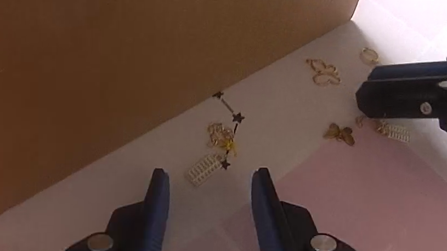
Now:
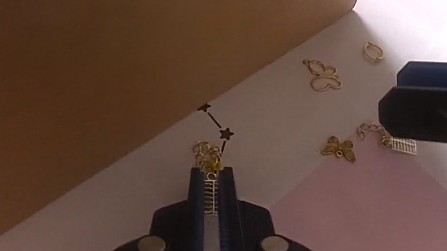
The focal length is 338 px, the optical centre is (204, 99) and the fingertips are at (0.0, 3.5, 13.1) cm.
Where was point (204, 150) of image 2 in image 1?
[219, 131]
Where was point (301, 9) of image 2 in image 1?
[303, 15]
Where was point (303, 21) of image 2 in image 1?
[304, 25]
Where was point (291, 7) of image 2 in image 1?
[293, 13]
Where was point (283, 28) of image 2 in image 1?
[286, 31]
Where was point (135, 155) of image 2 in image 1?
[153, 139]
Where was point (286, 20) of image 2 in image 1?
[288, 24]
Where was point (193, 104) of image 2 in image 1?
[206, 92]
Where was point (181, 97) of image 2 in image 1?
[191, 86]
